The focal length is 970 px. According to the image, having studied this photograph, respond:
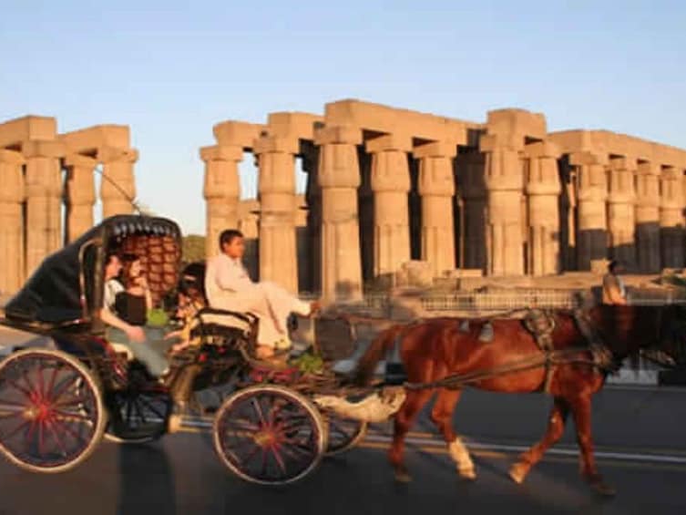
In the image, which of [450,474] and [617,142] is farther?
[617,142]

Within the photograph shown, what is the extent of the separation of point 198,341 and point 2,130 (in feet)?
98.8

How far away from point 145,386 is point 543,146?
955 inches

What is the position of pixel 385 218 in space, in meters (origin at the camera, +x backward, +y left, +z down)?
(-28.24, -1.25, -1.15)

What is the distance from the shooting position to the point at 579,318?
675 cm

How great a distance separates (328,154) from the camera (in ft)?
86.3

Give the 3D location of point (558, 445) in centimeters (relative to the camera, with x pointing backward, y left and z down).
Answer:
(-820, -183, 159)

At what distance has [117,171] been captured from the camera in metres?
32.8

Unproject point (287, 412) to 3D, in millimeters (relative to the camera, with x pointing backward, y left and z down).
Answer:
(-7362, 424, 1182)

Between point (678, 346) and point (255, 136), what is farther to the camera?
point (255, 136)

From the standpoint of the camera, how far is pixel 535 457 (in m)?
6.57

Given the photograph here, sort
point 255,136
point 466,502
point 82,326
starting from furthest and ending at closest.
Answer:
1. point 255,136
2. point 82,326
3. point 466,502

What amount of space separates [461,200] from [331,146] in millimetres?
11471

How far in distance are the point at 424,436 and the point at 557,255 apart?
2440 cm

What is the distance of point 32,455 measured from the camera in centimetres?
779

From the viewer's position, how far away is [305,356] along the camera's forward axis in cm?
734

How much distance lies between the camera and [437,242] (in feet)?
100

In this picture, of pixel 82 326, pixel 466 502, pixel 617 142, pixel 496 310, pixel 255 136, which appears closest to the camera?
pixel 466 502

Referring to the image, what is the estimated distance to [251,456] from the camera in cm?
686

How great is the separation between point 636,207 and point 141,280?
36199mm

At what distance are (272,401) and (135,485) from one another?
1.15 metres

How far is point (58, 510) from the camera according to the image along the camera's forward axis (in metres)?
6.23

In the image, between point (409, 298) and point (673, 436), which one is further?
point (409, 298)
